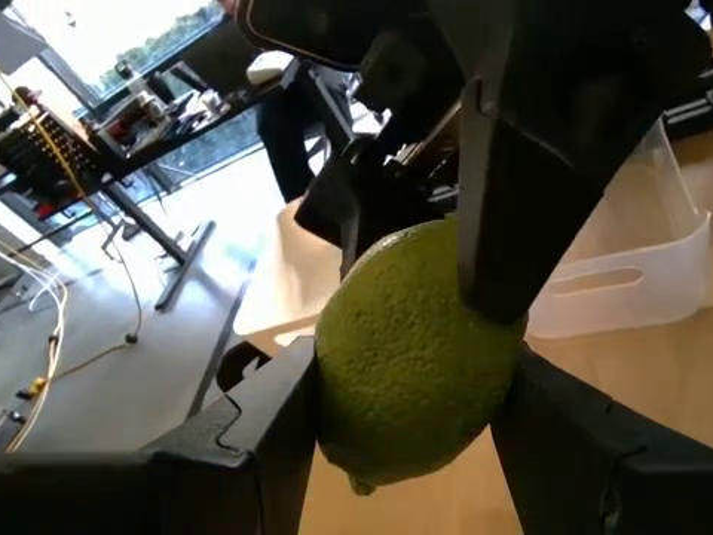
If I'm looking through this camera, how far away is the lime at column 409, row 357? Maybe 0.08 meters.
Compared with the spot at pixel column 486, row 257, is the spot at pixel column 422, row 72 farther from the camera? yes
please estimate depth for the spot at pixel column 190, row 137 Looks like 1.89 meters.
am i right that the spot at pixel column 125, row 149 is further from camera than the spot at pixel column 51, row 277 no
Distance of the spot at pixel column 39, row 244 from the lens? Somewhere near 4.22 meters.
Tell me the distance from the camera to the spot at pixel column 239, row 294. That's 2.39 meters.
